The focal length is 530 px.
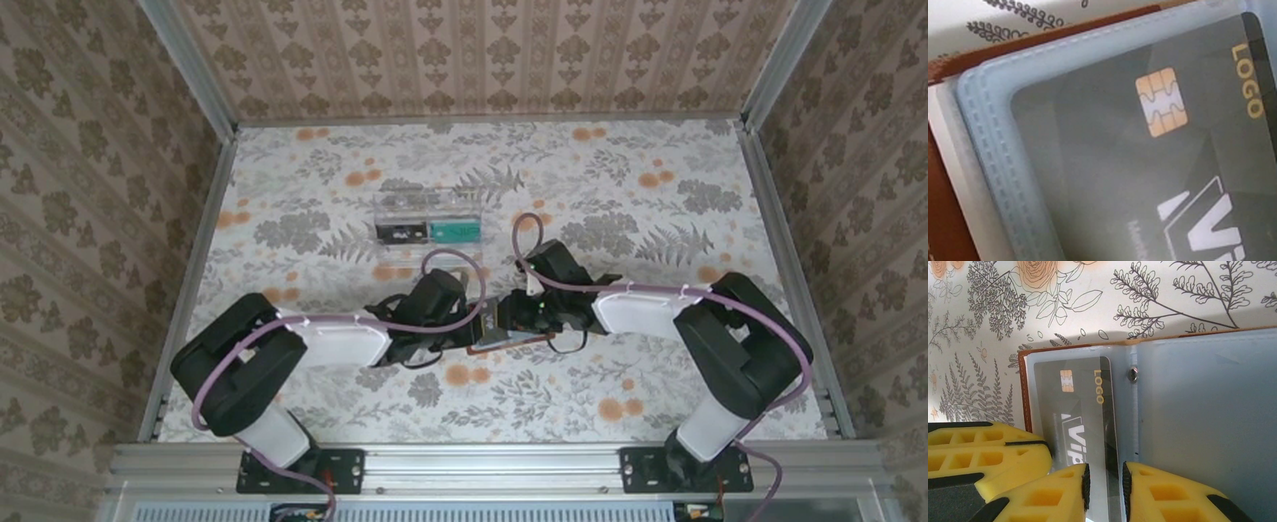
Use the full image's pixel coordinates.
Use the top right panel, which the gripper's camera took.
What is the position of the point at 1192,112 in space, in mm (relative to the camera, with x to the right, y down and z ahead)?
(17, -3, 99)

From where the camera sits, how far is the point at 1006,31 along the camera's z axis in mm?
96

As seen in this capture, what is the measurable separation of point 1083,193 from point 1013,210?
12mm

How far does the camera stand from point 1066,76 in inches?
3.47

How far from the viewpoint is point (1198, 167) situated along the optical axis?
0.325 feet

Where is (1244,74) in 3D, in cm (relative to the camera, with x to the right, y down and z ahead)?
(2.9, -1.1, 10.5)

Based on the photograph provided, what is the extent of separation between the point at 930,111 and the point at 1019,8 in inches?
1.07

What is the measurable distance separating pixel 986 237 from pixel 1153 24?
47 mm

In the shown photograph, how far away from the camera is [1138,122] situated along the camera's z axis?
0.094 meters

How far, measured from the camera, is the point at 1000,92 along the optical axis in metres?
0.084

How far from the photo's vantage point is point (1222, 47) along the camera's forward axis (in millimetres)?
103

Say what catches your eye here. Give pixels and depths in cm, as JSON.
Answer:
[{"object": "gold chip", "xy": [1157, 92], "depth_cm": 9.6}]

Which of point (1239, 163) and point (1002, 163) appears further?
point (1239, 163)

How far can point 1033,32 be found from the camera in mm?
97

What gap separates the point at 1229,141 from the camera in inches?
4.04

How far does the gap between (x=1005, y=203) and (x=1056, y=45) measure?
27mm

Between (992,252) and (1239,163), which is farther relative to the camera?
(1239,163)
